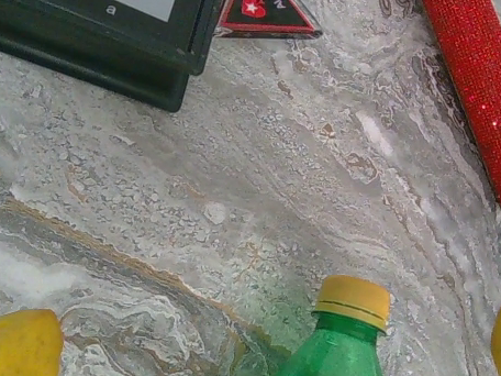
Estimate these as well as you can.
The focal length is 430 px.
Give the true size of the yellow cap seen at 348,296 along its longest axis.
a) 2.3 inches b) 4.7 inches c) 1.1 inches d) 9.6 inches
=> c) 1.1 inches
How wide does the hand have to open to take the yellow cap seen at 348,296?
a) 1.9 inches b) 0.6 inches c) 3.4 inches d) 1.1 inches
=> b) 0.6 inches
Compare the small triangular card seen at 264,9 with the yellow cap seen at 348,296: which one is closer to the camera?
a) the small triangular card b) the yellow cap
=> b) the yellow cap
